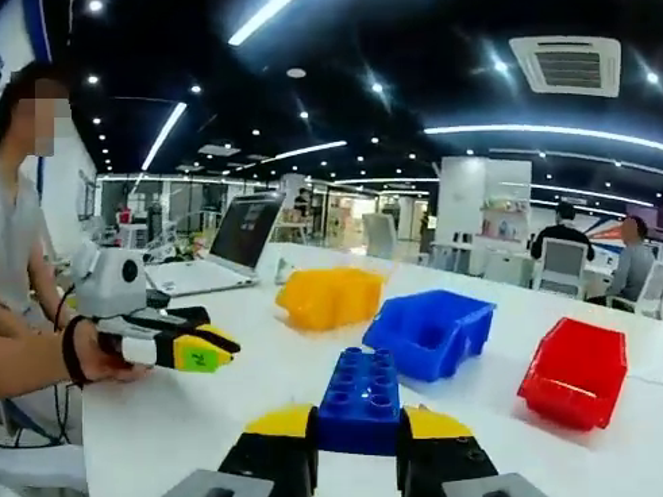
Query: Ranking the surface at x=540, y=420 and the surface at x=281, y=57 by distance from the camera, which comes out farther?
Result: The surface at x=281, y=57
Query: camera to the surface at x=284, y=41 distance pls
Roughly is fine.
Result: 2.3 m
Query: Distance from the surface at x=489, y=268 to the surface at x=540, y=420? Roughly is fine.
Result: 3.2 m
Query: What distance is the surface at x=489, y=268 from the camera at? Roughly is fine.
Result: 2.9 m
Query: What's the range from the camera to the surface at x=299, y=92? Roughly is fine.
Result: 3.4 m
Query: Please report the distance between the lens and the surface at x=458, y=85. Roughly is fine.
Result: 2.7 m
